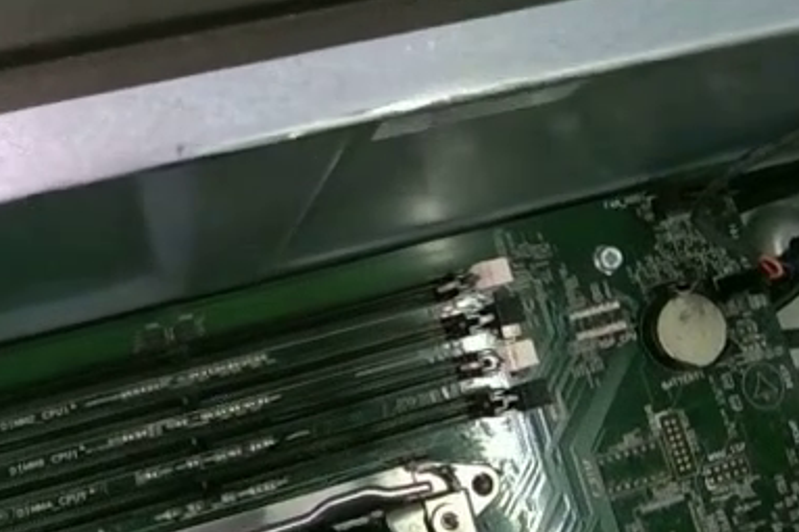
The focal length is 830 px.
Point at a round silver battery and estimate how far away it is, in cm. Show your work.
Position in the image: (685, 328)
Opposite edges: (689, 293), (689, 368)
Span in the image = 368 - 293 = 75 px
Real span ≈ 2.0 cm
Depth = focal length · real span / span in the image = 830 · 2.0 / 75 = 22.1 cm
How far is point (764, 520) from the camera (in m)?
0.218
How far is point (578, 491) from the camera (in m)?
0.213
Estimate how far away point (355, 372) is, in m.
0.210
